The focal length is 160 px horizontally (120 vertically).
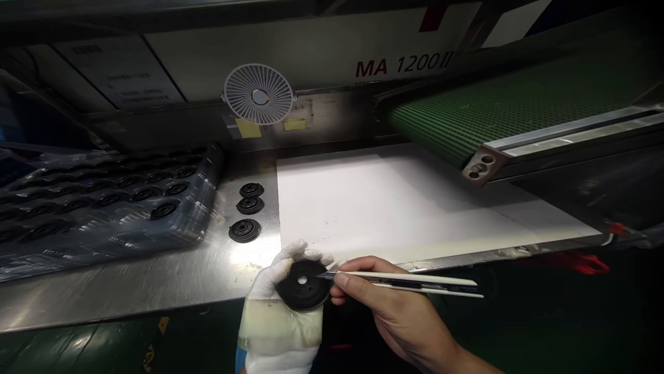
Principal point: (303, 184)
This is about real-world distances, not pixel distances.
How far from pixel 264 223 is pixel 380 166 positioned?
397mm

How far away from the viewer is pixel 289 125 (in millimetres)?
560

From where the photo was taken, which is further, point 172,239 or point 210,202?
point 210,202

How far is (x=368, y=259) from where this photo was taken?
19.3 centimetres

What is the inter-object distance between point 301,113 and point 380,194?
1.364ft

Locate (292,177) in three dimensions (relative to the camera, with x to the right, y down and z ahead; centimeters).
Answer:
(-3.4, -2.9, 48.6)

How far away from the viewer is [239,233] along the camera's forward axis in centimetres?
32.6

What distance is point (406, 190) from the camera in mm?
407

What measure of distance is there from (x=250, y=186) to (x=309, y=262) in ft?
0.990

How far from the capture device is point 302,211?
0.374m

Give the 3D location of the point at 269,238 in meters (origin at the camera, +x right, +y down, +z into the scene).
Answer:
(-0.071, 0.146, 0.331)

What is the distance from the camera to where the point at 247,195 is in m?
0.427

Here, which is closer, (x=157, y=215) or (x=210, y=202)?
(x=157, y=215)

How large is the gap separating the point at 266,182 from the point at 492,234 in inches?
19.96

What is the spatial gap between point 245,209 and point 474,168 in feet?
1.398

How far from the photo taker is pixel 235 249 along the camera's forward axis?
0.317 meters

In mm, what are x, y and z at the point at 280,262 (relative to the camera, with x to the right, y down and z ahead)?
(-28, 121, 190)

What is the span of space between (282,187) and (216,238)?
218mm

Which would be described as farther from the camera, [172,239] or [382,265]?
[172,239]

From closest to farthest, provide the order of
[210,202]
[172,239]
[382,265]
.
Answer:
[382,265] → [172,239] → [210,202]

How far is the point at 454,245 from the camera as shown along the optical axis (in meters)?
0.290

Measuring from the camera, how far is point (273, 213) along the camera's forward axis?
0.382 metres

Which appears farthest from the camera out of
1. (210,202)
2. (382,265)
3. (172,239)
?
(210,202)
